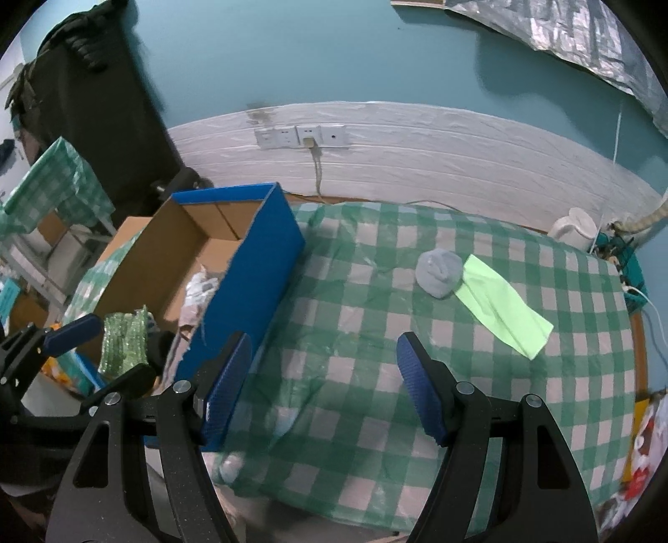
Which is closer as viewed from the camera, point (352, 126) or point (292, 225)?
point (292, 225)

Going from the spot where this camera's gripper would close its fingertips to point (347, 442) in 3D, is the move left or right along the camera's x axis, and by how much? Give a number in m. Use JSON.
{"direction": "right", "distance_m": 0.024}

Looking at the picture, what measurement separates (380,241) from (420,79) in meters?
0.507

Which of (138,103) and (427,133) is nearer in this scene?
(427,133)

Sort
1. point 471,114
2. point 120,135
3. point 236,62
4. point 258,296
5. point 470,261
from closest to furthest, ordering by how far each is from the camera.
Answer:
point 258,296 → point 470,261 → point 471,114 → point 236,62 → point 120,135

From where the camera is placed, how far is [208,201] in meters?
0.353

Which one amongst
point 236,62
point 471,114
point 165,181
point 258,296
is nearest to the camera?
point 258,296

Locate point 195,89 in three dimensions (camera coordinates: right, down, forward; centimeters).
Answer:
(-47.8, -68.0, 70.1)

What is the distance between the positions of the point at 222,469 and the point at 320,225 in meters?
0.354

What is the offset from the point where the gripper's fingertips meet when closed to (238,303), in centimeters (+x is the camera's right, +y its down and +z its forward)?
(-8.4, -0.5, 11.3)

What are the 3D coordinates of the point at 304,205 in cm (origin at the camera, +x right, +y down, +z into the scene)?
(-3.1, -11.2, 43.3)

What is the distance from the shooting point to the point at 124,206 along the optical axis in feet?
2.698

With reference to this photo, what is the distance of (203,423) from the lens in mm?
63

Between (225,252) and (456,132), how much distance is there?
2.217ft

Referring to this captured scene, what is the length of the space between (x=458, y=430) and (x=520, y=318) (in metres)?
0.301

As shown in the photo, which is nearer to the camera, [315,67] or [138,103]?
[315,67]

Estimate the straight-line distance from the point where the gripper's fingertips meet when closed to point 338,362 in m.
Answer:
0.168

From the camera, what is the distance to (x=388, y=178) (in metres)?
0.816

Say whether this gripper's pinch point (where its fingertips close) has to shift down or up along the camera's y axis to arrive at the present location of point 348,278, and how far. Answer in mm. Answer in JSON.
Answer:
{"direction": "up", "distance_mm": 26}

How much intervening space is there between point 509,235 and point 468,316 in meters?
0.149

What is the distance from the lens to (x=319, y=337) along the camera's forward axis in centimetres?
29.9

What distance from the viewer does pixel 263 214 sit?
0.266m

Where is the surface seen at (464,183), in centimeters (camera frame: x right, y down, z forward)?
(45.3, -28.2, 70.9)

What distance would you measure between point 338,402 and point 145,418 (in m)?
0.231

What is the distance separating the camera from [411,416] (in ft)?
0.777

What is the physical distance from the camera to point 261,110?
0.737 metres

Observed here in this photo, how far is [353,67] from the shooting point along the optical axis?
53.7 centimetres
